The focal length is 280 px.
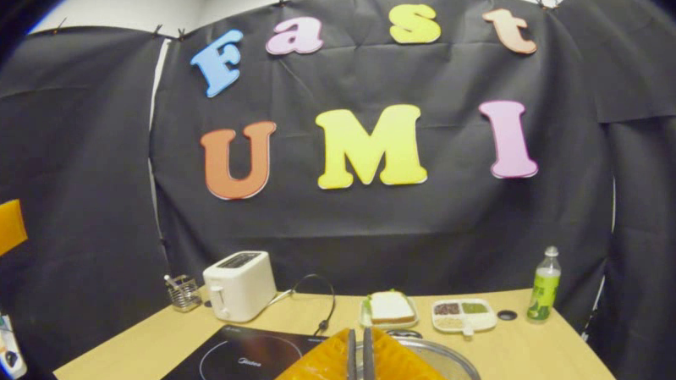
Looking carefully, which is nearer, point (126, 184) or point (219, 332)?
point (219, 332)

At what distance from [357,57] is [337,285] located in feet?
3.158

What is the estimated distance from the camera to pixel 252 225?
966mm

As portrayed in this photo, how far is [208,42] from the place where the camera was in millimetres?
933

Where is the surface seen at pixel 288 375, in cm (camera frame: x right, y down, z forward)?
(-2.2, 8.4, 8.5)

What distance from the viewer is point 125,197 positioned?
0.889 meters

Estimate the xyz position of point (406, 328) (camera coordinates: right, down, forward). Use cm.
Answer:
(16.3, 37.5, 56.0)

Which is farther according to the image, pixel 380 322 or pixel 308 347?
pixel 380 322

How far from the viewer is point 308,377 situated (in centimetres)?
8.3

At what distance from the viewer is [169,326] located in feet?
1.859

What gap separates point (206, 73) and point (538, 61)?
4.255ft

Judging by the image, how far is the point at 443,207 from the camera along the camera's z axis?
851mm

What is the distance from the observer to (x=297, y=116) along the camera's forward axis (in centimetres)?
94.7

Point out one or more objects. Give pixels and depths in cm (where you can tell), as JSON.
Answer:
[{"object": "black induction cooktop", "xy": [233, 366], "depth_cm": 37.4}, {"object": "shallow steel pot", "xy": [449, 366]}, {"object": "green bottle", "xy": [546, 284], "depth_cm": 44.2}, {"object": "small glass holder", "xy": [183, 292]}, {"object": "divided snack tray", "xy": [463, 314], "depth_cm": 56.3}, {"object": "white toaster", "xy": [239, 294], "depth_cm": 62.5}]

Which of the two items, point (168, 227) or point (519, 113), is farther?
point (168, 227)

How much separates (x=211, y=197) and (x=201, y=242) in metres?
0.208

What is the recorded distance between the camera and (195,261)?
984 millimetres

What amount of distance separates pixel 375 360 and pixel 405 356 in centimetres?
1.4
